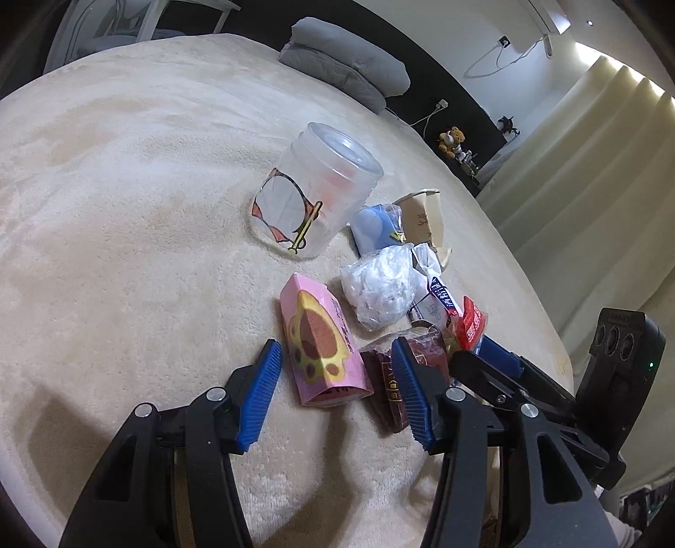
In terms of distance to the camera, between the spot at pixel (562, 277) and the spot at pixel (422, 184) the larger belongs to the spot at pixel (562, 277).
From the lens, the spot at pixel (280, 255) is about 16.3 cm away.
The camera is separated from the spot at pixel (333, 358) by 10.7 cm.
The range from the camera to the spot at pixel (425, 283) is 20.1 cm.
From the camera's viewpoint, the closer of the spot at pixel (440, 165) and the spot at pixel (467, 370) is the spot at pixel (467, 370).
